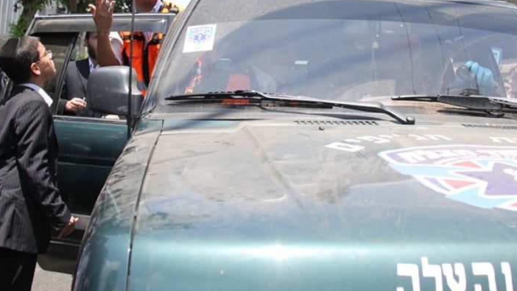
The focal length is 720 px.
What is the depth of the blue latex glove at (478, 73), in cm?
290.4
